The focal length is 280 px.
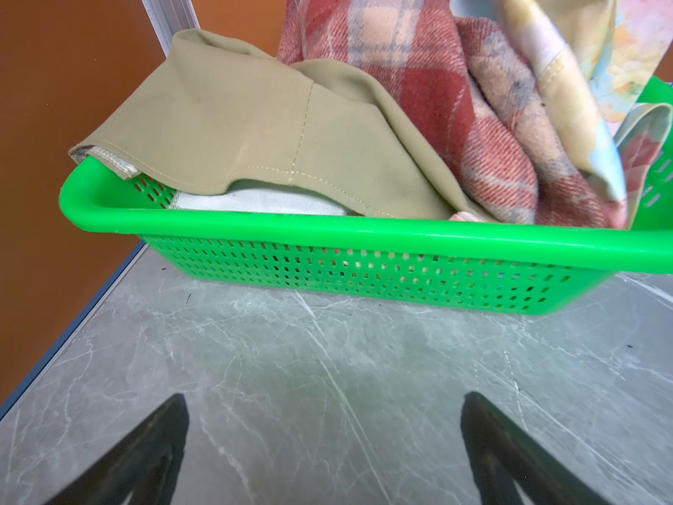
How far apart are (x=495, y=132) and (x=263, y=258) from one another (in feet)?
0.469

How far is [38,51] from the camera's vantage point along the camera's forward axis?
23.9 centimetres

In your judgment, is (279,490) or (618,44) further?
(618,44)

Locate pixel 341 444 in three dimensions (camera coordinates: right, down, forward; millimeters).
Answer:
(2, 97, 156)

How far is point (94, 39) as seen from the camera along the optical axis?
283 millimetres

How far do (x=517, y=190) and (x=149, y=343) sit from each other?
0.832 feet

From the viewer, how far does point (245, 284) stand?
0.234m

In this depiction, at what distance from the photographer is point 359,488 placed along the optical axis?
5.61 inches

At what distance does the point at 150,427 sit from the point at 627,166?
23.7 centimetres

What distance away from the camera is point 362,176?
16.8 cm

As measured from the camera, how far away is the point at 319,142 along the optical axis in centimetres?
17.1

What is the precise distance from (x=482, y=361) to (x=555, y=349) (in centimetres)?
4.4

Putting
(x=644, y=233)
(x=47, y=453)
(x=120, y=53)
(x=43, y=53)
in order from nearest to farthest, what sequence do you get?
1. (x=644, y=233)
2. (x=47, y=453)
3. (x=43, y=53)
4. (x=120, y=53)

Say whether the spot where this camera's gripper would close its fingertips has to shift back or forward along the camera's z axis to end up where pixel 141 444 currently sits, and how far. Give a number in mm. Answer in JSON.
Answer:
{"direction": "back", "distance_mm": 24}

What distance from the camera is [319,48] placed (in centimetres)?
19.5

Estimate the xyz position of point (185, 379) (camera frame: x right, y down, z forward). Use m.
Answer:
(-0.102, 0.079, 0.187)

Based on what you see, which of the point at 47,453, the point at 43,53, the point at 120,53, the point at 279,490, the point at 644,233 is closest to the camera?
the point at 644,233

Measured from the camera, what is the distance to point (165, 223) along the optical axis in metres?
0.140

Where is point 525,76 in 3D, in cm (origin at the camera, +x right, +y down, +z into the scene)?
(9.5, -8.3, 14.4)

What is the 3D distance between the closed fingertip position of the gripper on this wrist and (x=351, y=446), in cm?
7.8

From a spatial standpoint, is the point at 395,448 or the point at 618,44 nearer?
the point at 395,448

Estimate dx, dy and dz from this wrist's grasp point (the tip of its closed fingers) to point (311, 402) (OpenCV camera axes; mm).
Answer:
(-11, 35, 76)

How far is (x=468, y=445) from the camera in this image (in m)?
0.095

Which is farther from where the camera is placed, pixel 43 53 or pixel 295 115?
pixel 43 53

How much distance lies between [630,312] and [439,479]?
16.0 cm

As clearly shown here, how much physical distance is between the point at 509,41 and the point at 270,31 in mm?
328

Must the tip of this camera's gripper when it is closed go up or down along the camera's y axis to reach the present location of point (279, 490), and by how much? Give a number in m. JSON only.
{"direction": "down", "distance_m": 0.064}
